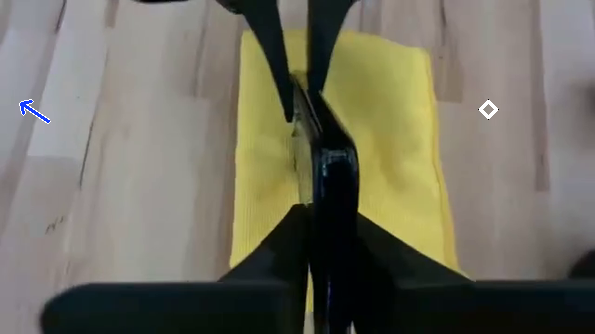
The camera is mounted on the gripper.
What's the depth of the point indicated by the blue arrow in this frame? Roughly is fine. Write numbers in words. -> two hundred twenty-eight millimetres
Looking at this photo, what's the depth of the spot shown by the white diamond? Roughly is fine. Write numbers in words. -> two hundred twenty-nine millimetres
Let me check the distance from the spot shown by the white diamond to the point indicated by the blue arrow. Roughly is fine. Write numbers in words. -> three hundred fifty-nine millimetres
